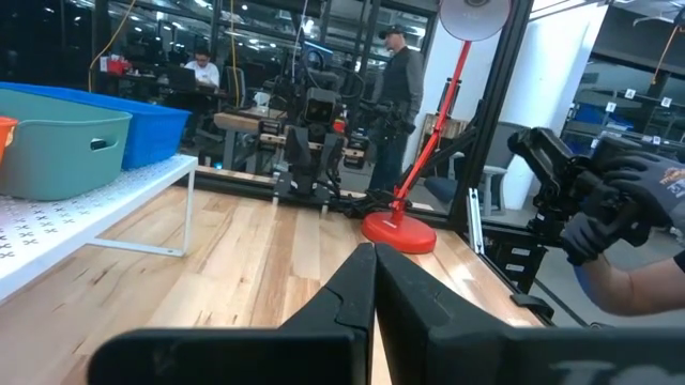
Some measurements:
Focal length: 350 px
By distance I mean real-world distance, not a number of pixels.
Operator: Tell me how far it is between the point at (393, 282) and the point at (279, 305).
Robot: The segment joining the point at (393, 282) and the point at (279, 305) has a length of 36.4 cm.
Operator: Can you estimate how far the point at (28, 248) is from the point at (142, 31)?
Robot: Measured point to point, the point at (142, 31) and the point at (28, 248) are 468.9 cm apart.
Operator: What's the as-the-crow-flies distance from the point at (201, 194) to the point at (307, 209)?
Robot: Measured in 3D, the distance from the point at (201, 194) to the point at (307, 209) is 22.1 cm.
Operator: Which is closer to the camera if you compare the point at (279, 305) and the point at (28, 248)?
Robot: The nearer to the camera, of the point at (279, 305) and the point at (28, 248), is the point at (28, 248).
